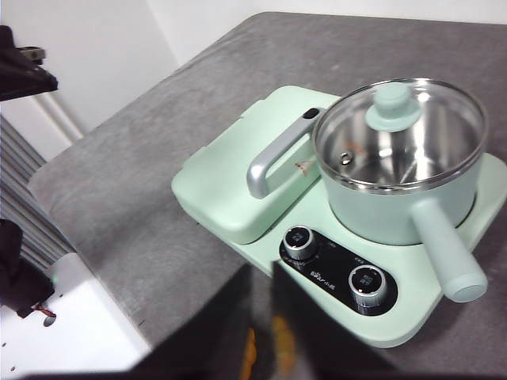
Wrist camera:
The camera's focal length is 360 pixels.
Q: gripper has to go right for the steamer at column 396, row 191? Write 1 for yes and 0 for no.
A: 1
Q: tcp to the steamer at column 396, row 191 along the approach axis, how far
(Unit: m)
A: 0.179 m
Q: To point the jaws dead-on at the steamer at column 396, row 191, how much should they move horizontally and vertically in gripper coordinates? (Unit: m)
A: 0.116 m to the right, 0.040 m down
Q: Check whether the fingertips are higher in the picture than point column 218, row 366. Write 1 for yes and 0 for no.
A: 1
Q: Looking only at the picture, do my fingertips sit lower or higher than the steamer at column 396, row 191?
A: lower
